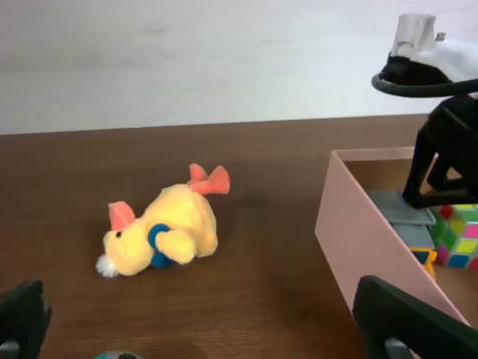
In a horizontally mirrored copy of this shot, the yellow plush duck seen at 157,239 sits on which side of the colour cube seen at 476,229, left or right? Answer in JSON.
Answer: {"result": "right"}
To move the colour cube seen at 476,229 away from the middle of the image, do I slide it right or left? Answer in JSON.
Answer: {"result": "right"}
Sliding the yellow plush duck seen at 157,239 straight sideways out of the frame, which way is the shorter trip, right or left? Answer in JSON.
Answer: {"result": "left"}
